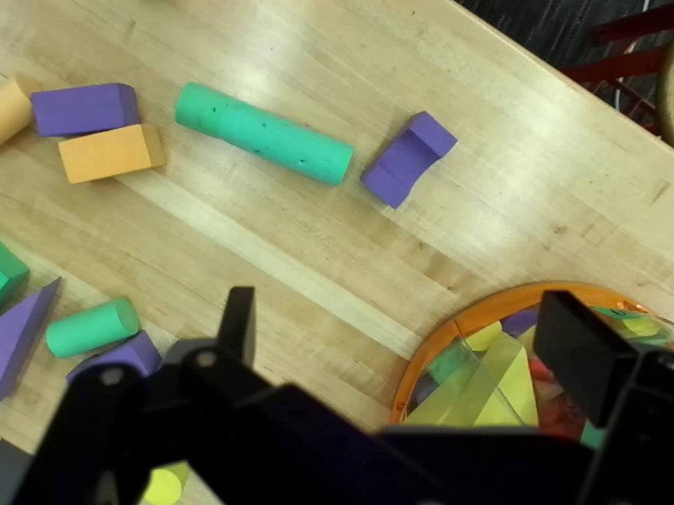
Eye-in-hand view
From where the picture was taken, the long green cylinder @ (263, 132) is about 17in away.
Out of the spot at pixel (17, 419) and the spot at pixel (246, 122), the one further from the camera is the spot at pixel (17, 419).
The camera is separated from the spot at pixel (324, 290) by 19in.
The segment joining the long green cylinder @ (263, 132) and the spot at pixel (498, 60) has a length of 8in.
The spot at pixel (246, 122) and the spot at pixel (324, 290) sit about 7in from each other.
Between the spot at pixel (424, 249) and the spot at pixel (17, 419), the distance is 18in.
